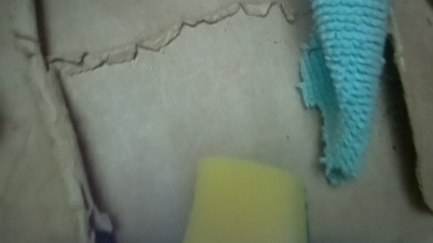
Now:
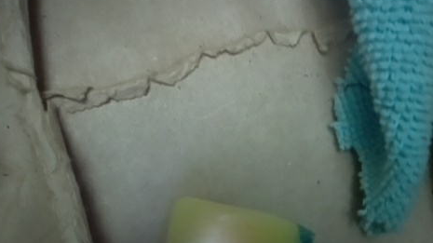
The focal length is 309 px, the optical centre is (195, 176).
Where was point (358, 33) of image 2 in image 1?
[311, 1]
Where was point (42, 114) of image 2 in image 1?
[45, 74]
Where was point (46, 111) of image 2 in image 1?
[48, 71]
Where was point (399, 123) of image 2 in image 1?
[345, 75]
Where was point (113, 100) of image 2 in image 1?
[105, 63]
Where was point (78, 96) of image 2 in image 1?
[76, 59]
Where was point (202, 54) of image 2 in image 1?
[183, 23]
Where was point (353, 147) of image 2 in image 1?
[317, 104]
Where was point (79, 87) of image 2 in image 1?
[77, 52]
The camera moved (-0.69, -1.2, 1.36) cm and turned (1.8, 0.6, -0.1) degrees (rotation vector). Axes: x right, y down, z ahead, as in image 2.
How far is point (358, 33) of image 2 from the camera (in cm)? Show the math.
Match in image 1: (311, 1)
Lens distortion: too large to triangulate
Depth by eye ≈ 6.8 cm
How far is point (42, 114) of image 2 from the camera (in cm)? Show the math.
Match in image 1: (45, 74)
Lens distortion: small
Without the rotation = (45, 74) rotated by (-1.8, -0.6, 0.1) degrees = (43, 84)
Shift in y = 84 − 114 = -30 px
Pixels from centre = 84 − 176 = -92 px
Depth = (focal length × move down − pixels from centre × move ahead) / shift = (309 × (-1.2) − (-92) × 1.36) / (-30) = (-370.8 − (-125.12)) / (-30) = -245.68 / (-30) = 8.2 cm
